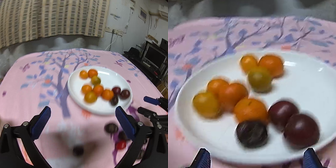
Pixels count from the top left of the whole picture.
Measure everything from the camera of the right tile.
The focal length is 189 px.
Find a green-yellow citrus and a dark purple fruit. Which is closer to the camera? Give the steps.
Green-yellow citrus: at (260, 78), depth: about 29.0 cm
Dark purple fruit: at (301, 130), depth: about 18.6 cm
Compare the depths: 18.6 < 29.0
Closer: dark purple fruit
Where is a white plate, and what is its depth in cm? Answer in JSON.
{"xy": [317, 85], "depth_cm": 29.4}
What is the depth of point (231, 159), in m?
0.18
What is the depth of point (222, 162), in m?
0.21
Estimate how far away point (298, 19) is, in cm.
54.6
